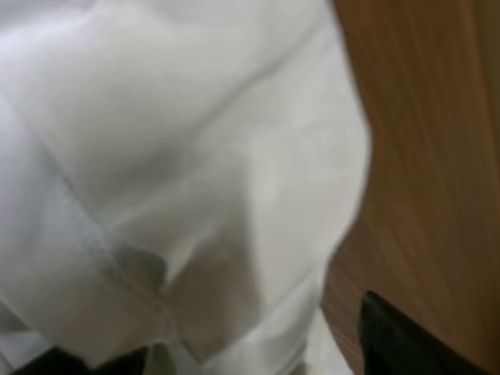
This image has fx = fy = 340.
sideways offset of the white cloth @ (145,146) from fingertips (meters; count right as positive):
-0.031
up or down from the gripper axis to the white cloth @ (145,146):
up
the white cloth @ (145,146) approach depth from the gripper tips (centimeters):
2.1
